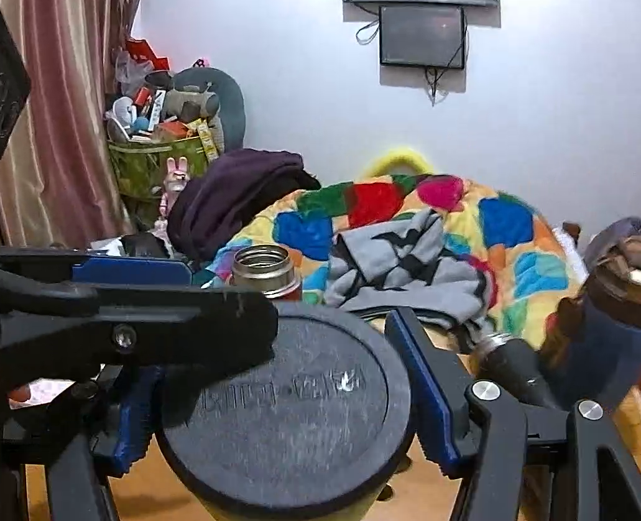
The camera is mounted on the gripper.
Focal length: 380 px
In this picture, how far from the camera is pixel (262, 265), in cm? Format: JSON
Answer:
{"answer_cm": 28.4}
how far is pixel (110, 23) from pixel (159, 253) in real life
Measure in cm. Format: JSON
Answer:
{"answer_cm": 184.3}
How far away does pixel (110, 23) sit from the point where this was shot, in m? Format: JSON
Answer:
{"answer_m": 1.744}
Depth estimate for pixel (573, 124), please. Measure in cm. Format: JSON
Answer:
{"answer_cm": 146.4}
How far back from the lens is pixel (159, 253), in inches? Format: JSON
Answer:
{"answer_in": 35.9}
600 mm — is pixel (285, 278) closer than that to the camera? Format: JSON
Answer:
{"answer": true}
